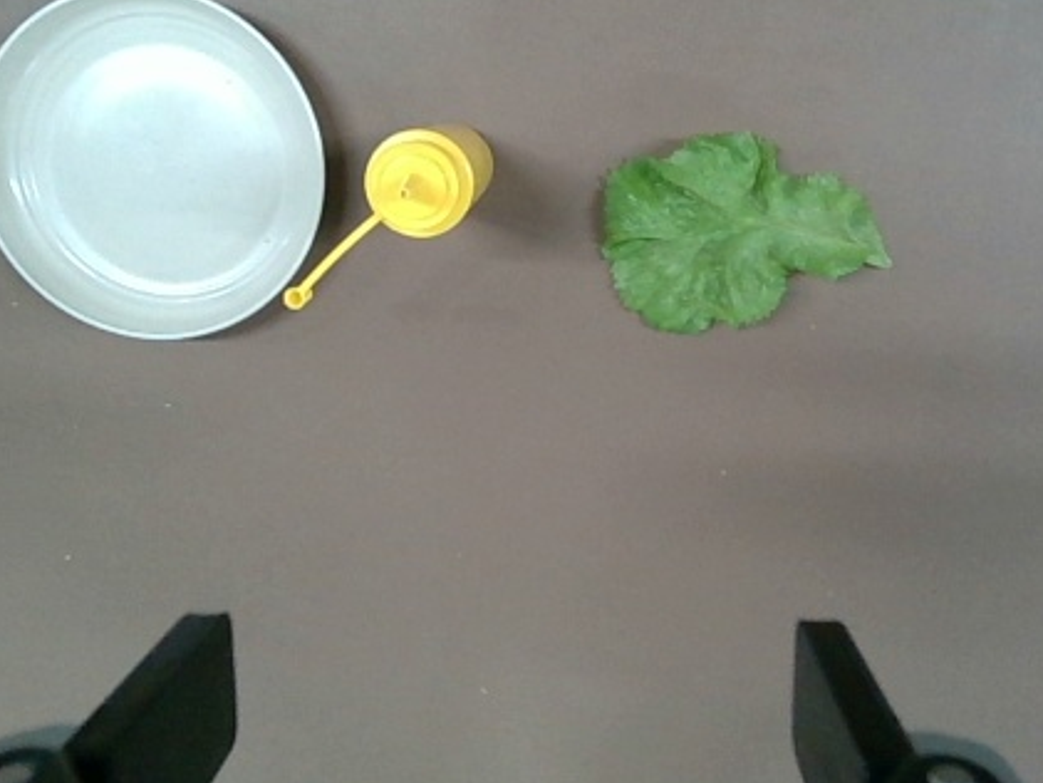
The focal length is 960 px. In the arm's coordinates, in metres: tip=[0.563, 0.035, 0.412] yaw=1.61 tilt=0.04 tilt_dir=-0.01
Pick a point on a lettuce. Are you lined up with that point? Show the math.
Lettuce: at (739, 229)
Spot straight below the gripper: (562, 284)
Error right in the image ≈ 0.103 m
Error up in the image ≈ 0.033 m
Image right, in the arm's axes = (cos(yaw), sin(yaw)) = (cos(1.61), sin(1.61)) = (-0.039, 0.999)
Image up, in the arm's axes = (-sin(yaw), cos(yaw)) = (-0.999, -0.039)
Move = error right × image right + error up × image up = 0.103 × (-0.039, 0.999) + 0.033 × (-0.999, -0.039) = (-0.037, 0.102) m
New position = tip + move = (0.563, 0.035) + (-0.037, 0.102) = (0.526, 0.137) m
Length of the move = √((-0.037)² + 0.102²) = 0.109 m
Lined up (within 0.02 m)? 0.109 ≥ 0.02, so no
